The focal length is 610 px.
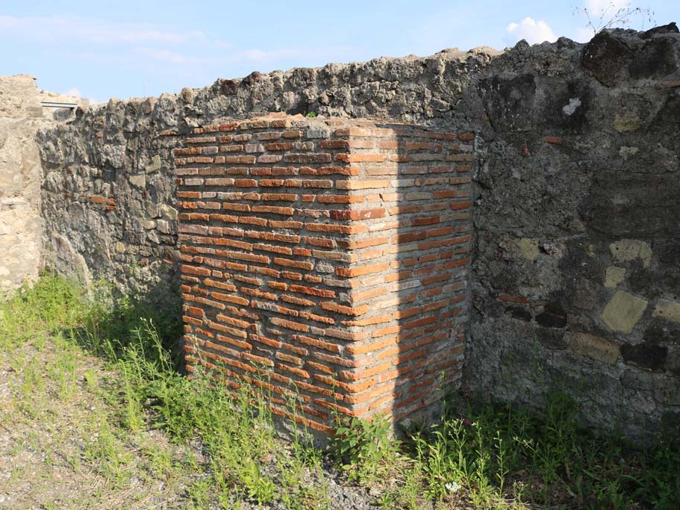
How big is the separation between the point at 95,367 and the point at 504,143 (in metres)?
3.32

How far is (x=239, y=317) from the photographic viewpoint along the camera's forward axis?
3520 mm

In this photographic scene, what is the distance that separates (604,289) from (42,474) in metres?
3.07

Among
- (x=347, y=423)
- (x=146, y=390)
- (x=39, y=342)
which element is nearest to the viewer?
(x=347, y=423)

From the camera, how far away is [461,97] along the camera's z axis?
3429 mm

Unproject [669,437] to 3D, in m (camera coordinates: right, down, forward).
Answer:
(1.60, 0.88, 2.93)

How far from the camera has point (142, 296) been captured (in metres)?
5.42

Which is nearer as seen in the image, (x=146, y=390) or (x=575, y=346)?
(x=575, y=346)

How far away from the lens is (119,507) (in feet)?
9.63

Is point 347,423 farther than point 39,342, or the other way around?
point 39,342

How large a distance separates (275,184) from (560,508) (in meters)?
2.07

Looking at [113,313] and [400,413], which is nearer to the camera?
[400,413]

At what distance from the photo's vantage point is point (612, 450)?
9.80ft

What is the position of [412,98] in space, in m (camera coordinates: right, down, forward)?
(0.43, -0.92, 3.59)

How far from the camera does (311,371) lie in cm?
318

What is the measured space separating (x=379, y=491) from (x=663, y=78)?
234 cm

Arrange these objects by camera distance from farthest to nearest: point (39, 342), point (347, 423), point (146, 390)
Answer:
point (39, 342)
point (146, 390)
point (347, 423)

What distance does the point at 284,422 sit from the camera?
337 centimetres

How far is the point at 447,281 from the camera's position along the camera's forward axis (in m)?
3.43

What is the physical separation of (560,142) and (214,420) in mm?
2405

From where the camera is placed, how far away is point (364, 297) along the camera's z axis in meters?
2.99

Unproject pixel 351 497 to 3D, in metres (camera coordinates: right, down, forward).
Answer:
(0.05, 1.13, 2.85)

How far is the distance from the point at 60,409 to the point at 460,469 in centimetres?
255
